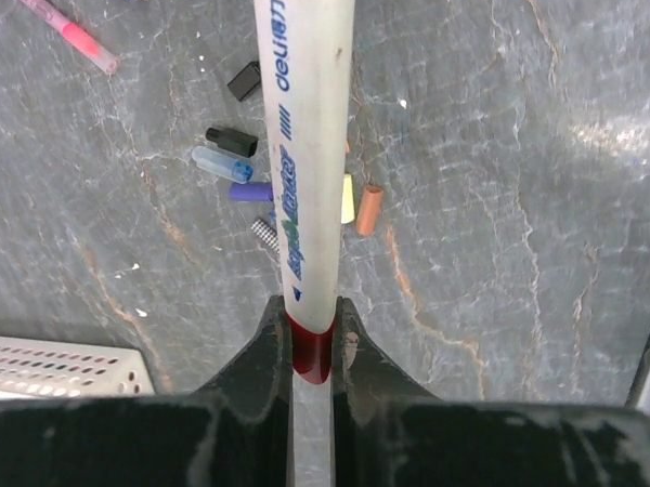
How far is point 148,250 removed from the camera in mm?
380

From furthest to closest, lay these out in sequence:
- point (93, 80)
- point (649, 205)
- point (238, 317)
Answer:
point (238, 317) > point (93, 80) > point (649, 205)

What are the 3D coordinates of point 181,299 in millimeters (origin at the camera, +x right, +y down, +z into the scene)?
(-121, 47, 392)

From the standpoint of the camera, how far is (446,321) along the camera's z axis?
1.072ft

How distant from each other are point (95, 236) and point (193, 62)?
17.9 cm

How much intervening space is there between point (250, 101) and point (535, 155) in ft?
0.577

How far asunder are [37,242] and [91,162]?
0.374ft

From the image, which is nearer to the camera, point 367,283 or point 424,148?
point 424,148

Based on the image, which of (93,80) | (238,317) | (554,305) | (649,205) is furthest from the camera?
(238,317)

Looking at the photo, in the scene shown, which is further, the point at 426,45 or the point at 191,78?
the point at 191,78

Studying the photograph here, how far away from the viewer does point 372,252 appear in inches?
12.63

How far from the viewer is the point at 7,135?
0.374 meters

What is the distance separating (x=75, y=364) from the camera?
419 mm

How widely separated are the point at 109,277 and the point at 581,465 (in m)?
0.428

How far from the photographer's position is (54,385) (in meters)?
0.390

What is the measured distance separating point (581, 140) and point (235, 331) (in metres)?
0.284

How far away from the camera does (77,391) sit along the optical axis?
378 millimetres

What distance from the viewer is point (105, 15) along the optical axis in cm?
30.6

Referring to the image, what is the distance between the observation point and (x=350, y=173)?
30.2 centimetres

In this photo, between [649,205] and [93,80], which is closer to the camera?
[649,205]

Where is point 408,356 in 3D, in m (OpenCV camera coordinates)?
(0.062, 0.084, 0.348)

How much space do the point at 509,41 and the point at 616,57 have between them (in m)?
0.053

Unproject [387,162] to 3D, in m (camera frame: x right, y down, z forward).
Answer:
(0.039, -0.050, 0.292)
